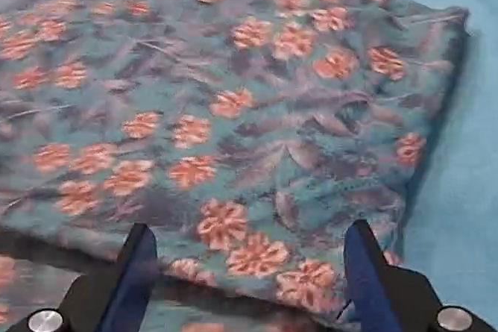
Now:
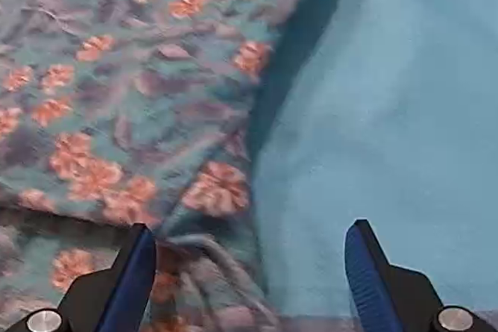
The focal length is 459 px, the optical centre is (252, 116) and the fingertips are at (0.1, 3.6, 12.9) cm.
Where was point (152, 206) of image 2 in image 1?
[332, 292]
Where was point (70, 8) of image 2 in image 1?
[196, 53]
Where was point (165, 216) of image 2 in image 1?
[346, 303]
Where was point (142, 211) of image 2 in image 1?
[322, 295]
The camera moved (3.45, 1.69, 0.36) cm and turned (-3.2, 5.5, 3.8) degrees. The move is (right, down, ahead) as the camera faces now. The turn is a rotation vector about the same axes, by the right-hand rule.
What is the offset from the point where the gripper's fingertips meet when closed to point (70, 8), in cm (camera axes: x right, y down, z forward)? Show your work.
Same point in image 1: (196, 53)
Lens distortion: too large to triangulate
Depth by eye ≈ 24.0 cm
Right of the camera ≈ -10.3 cm
Down from the camera ≈ -6.1 cm
From the fingertips = (right, down, depth) - fingertips = (-10.3, -6.1, 24.0) - (0.1, 3.6, 12.9) = (-10.4, -9.7, 11.1) cm
Would closing now pinch that exact spot? no
